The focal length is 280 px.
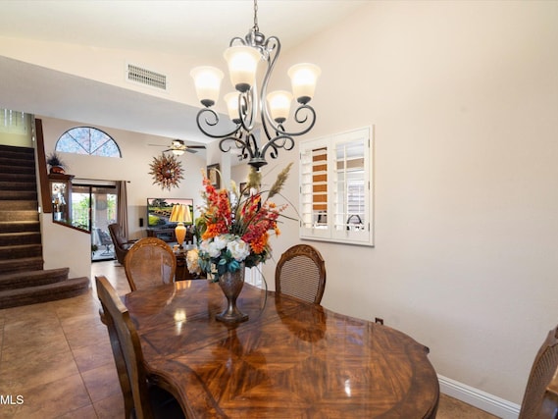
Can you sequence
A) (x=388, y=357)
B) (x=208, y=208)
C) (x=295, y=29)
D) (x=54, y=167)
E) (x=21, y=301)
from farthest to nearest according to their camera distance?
(x=54, y=167)
(x=21, y=301)
(x=295, y=29)
(x=208, y=208)
(x=388, y=357)

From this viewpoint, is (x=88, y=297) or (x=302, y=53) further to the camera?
(x=88, y=297)

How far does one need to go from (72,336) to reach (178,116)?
2836 millimetres

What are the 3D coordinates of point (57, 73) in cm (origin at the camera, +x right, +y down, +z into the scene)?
(-203, -125, 245)

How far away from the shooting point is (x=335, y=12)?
2.62 metres

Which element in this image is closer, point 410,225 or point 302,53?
point 410,225

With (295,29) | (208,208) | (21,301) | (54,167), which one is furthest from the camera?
(54,167)

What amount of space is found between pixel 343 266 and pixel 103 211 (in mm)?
8040

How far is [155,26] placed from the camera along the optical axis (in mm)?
2491

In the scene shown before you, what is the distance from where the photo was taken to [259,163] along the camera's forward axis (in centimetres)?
194

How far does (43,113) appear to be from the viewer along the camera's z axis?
3.42 metres

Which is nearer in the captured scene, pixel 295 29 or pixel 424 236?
pixel 424 236

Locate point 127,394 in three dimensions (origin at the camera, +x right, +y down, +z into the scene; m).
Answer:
(-0.69, 0.85, 1.24)

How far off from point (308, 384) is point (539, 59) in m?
2.23

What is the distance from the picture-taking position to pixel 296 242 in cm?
315

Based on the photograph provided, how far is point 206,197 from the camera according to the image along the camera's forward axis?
147 centimetres

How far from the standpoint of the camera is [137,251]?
2.34 meters

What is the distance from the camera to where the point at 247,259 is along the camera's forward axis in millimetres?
1509

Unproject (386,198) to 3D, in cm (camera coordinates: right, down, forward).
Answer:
(91, -9, 241)

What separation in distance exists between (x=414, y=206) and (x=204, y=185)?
65.5 inches

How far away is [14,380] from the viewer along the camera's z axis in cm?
211

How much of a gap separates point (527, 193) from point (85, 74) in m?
3.64

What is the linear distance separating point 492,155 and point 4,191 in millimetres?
7624
